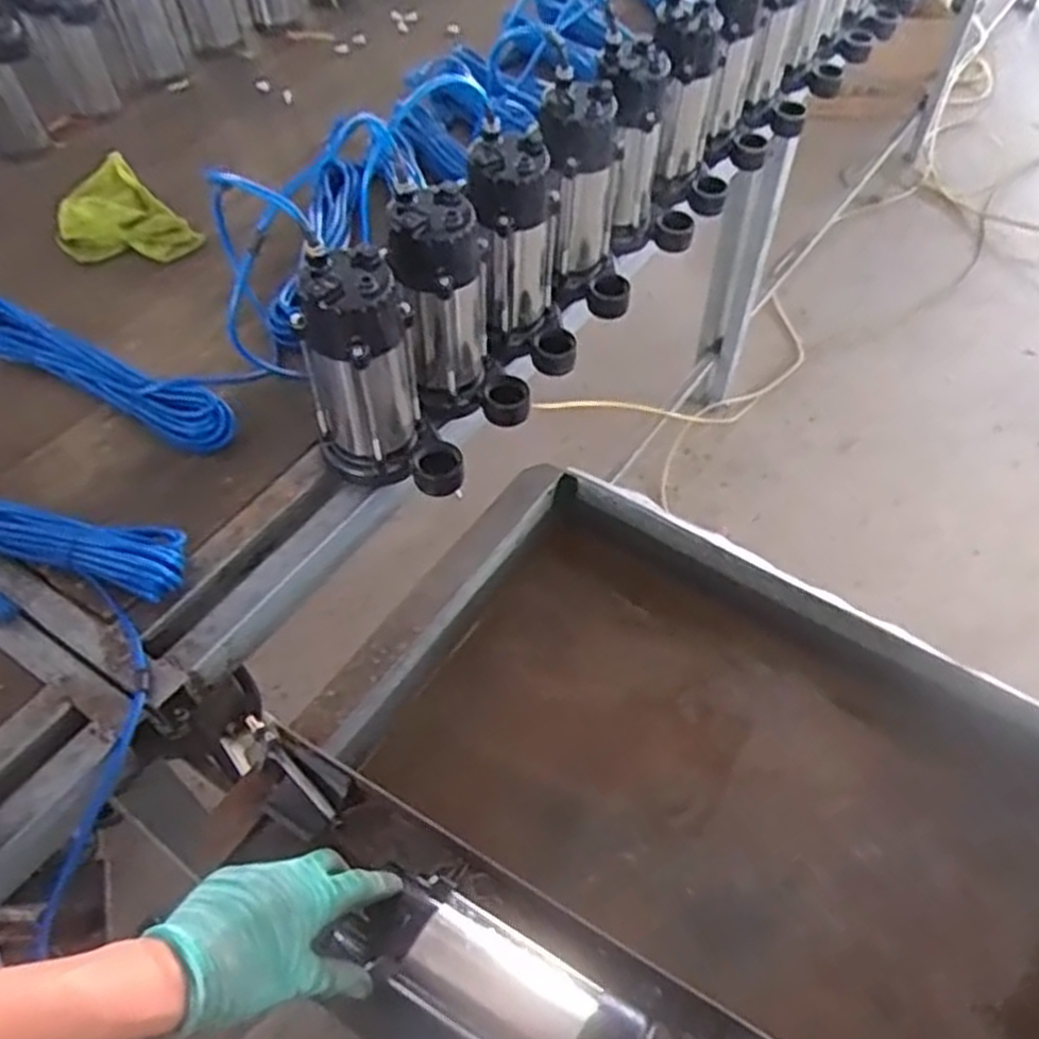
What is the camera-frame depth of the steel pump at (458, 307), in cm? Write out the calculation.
Opposite edges: (428, 187), (501, 428)
Actual size across the view ≈ 27.8 cm
Size in the image = √((501 - 428)² + (428 - 187)²) = 252 px
Focal length ≈ 840 px
Distance from the camera = focal length × actual size / size in the image = 840 × 27.8 / 252 = 92.7 cm
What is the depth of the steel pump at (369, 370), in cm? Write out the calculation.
Opposite edges: (340, 249), (427, 495)
Actual size across the view ≈ 26.5 cm
Size in the image = √((427 - 340)² + (495 - 249)²) = 261 px
Distance from the camera = focal length × actual size / size in the image = 840 × 26.5 / 261 = 85.3 cm
